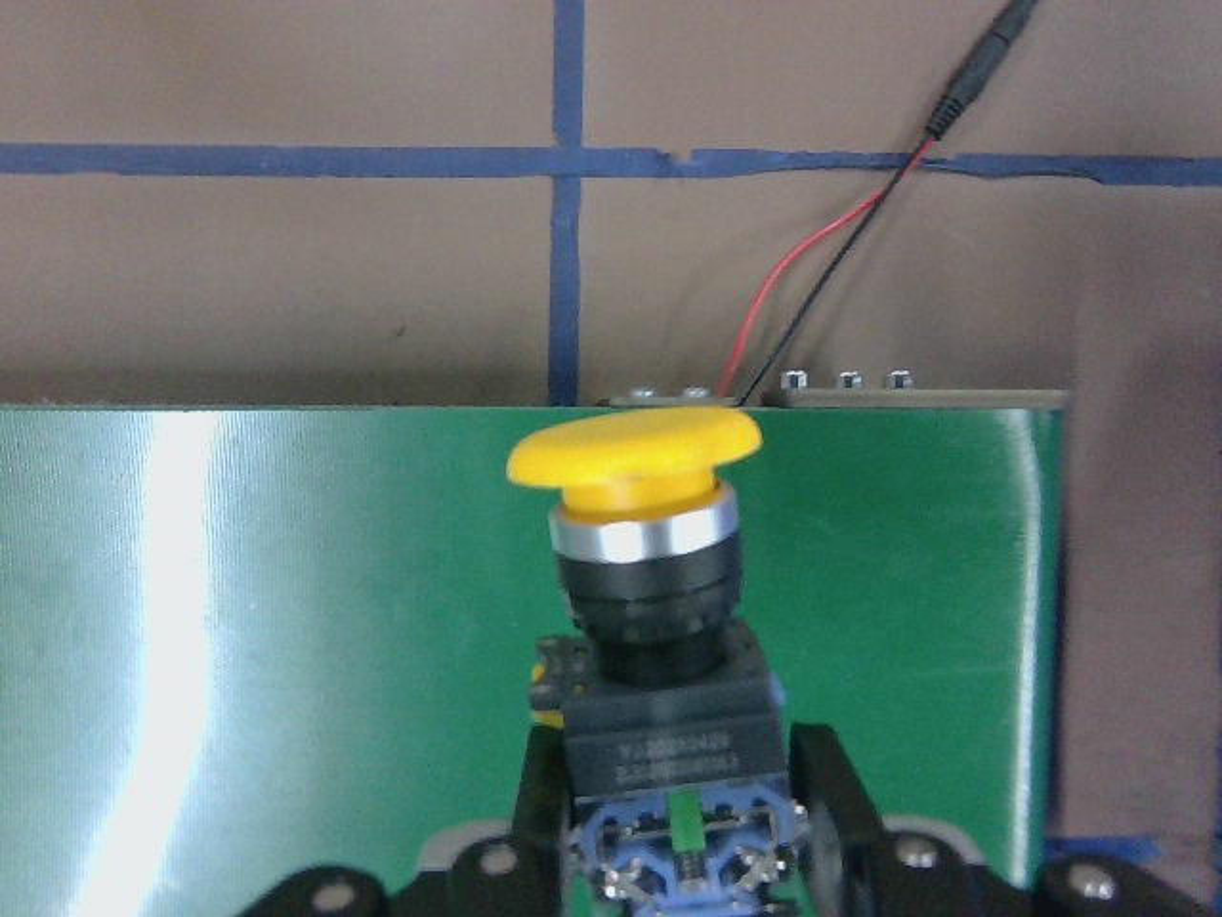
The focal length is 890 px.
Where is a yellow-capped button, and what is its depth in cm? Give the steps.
Location: (634, 463)
Edges: (511, 479), (753, 452)
Apparent span = √((753 - 511)² + (479 - 452)²) = 244 px
Real span ≈ 4.1 cm
Distance from the camera = focal length · real span / apparent span = 890 · 4.1 / 244 = 15.0 cm
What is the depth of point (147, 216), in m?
0.32
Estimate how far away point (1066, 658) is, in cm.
33.2
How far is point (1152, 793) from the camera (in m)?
0.33
